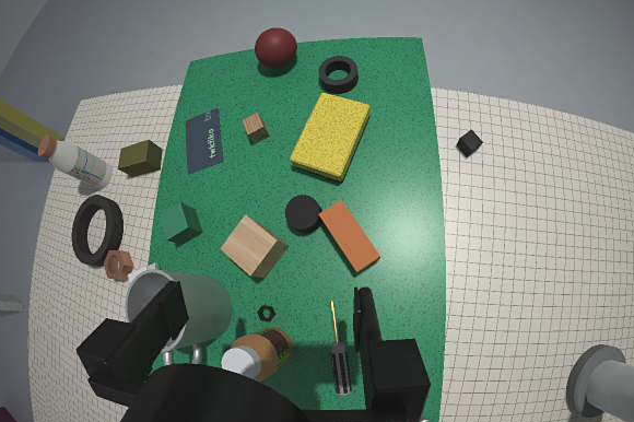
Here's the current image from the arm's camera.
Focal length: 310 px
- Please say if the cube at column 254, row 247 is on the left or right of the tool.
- Left, I think.
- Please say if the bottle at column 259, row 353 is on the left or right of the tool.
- Left, I think.
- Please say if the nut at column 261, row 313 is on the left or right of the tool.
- Left, I think.
